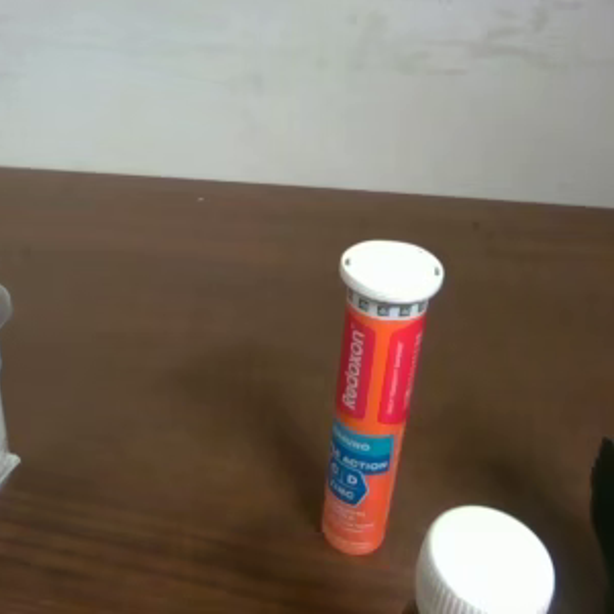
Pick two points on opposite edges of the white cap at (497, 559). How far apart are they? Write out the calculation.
Physical size ~ 3.0 cm
Endpoints: (419, 559), (549, 559)
Size in the image = 549 - 419 = 130 px
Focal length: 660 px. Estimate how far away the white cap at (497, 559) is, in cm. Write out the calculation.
Distance = focal length * physical size / size in the image = 660 * 3.0 / 130 = 15.2 cm
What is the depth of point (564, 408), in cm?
35.8
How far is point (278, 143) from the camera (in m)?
0.598
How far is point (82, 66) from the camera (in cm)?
59.4
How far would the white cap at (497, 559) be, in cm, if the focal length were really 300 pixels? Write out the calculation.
Distance = focal length * physical size / size in the image = 300 * 3.0 / 130 = 6.9 cm
